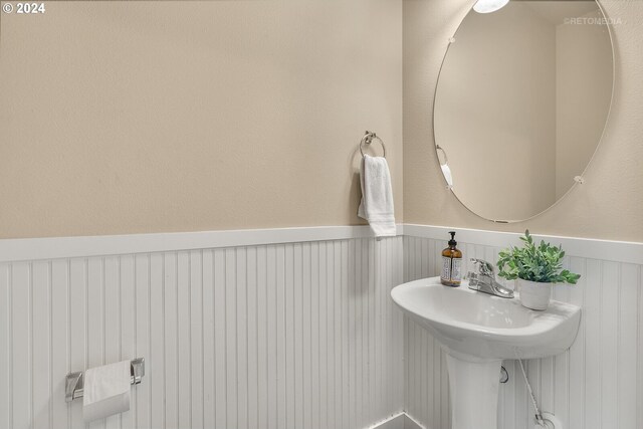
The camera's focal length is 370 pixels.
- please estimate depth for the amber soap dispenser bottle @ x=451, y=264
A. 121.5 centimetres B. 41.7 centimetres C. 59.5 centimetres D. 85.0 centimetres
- A.
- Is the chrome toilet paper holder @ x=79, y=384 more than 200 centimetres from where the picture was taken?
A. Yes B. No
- B.
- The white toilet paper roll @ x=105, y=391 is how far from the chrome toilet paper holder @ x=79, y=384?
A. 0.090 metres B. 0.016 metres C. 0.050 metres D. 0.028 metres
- A.
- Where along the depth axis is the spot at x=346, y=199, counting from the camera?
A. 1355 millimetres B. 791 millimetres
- A.
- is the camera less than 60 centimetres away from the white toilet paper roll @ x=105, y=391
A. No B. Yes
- A.
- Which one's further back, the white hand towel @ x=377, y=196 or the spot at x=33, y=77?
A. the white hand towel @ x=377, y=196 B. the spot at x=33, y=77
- A.
